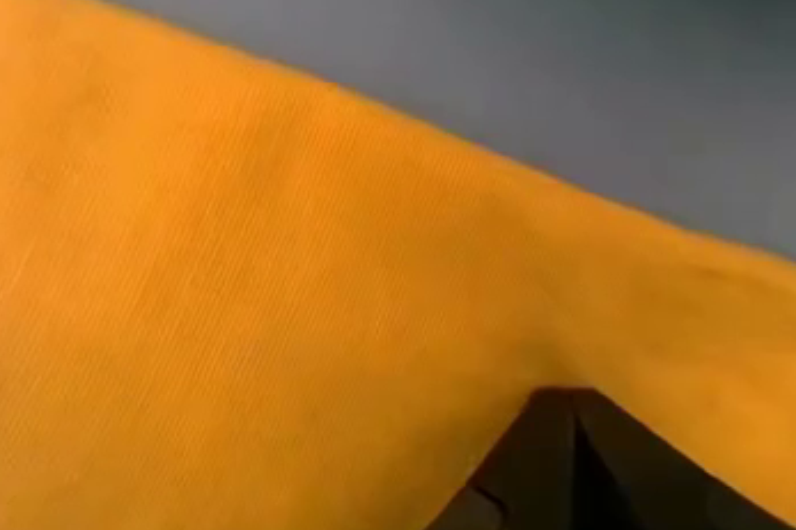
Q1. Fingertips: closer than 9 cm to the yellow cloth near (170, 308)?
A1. Yes.

